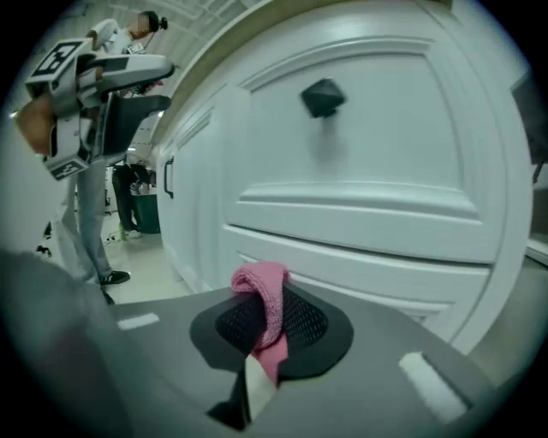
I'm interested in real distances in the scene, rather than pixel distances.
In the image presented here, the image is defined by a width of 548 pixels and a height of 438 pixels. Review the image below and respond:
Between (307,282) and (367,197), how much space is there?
0.291ft

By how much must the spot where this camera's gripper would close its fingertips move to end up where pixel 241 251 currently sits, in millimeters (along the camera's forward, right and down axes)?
(53, -37, -8)

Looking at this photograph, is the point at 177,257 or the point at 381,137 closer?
the point at 381,137

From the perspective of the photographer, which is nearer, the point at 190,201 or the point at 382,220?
the point at 382,220

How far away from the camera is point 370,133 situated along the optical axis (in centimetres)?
7.4

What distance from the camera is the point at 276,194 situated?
12.1cm

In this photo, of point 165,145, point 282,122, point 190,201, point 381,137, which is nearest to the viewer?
point 381,137

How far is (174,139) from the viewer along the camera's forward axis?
0.290 m

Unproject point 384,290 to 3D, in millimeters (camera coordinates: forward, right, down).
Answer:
(74, 84, 57)

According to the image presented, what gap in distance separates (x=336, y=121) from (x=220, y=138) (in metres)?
0.152

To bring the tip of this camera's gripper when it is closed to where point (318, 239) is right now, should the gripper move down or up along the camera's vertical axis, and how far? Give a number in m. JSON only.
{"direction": "up", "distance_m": 0.034}

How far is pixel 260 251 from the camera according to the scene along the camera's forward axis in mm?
139

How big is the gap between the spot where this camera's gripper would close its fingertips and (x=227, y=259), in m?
0.106

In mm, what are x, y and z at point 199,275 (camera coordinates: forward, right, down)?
(291, -199, 152)

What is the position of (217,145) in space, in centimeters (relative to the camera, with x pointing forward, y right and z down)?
(16.4, -8.3, -10.3)

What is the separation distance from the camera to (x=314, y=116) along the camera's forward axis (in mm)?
82

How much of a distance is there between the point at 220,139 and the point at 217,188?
0.236 feet

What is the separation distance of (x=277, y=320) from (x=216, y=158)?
20.7 centimetres

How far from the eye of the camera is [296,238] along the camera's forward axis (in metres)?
0.118

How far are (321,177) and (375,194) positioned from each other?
0.043 meters

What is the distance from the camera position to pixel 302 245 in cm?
11.1

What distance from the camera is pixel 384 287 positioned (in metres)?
0.074

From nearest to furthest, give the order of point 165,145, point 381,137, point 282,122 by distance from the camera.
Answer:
point 381,137, point 282,122, point 165,145

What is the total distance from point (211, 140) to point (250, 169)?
102 mm

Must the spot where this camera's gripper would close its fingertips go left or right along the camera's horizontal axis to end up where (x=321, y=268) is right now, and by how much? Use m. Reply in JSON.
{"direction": "right", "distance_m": 0.046}

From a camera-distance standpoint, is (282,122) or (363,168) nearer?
(363,168)

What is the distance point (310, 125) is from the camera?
0.098 metres
